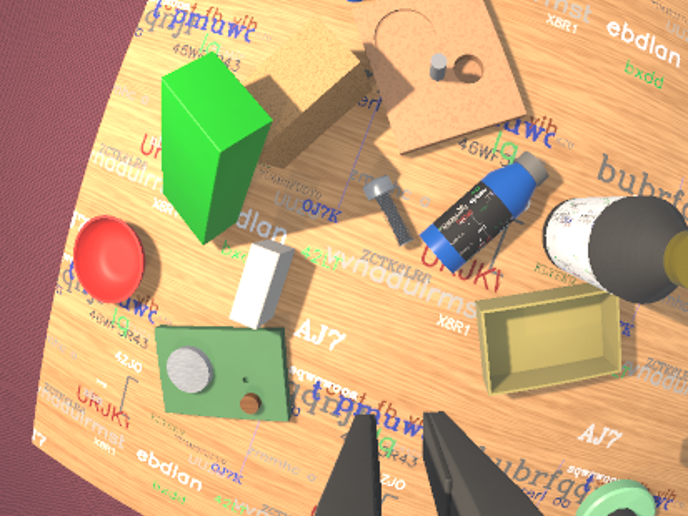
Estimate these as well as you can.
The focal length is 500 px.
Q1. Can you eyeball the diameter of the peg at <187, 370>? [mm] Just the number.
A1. 46

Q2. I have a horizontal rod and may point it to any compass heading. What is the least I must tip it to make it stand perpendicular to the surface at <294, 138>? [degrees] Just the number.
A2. 0

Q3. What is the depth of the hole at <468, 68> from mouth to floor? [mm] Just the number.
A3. 16

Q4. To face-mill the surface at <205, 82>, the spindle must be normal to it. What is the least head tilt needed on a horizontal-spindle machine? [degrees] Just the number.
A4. 54

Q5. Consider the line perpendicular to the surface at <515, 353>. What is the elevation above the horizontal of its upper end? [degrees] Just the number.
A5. 90

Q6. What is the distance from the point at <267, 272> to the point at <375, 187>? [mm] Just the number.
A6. 114

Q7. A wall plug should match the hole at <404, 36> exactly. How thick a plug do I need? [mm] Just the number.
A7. 54

